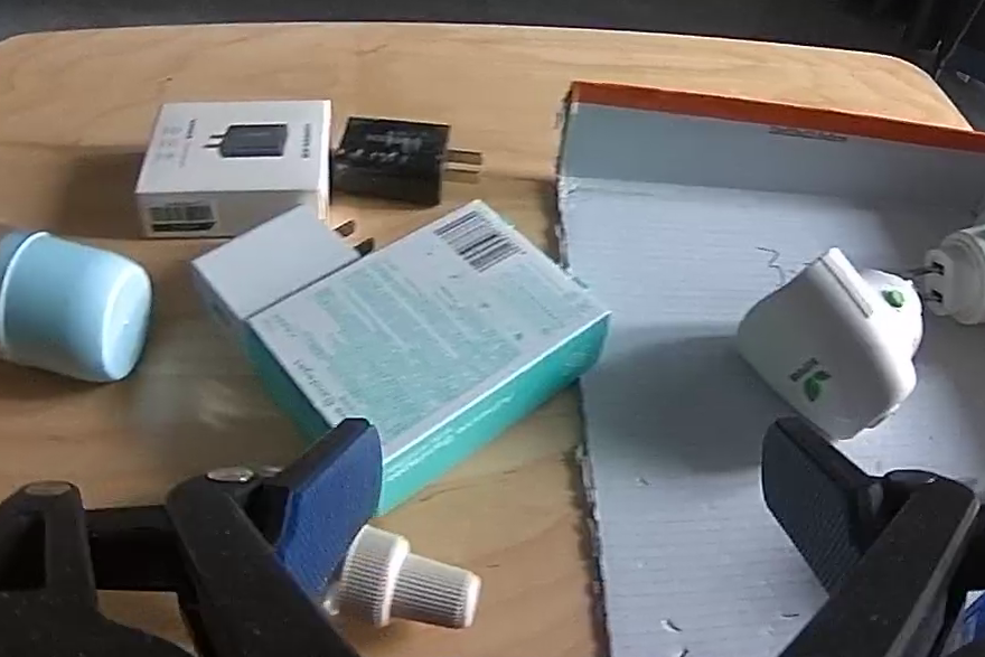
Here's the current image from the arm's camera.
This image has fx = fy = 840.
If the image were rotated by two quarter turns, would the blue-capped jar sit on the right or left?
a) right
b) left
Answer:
a) right
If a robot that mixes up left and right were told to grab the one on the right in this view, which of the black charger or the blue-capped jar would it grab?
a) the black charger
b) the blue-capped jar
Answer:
b) the blue-capped jar
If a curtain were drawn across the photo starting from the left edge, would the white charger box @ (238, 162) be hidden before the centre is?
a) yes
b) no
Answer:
a) yes
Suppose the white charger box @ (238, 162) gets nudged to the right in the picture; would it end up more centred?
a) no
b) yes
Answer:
b) yes
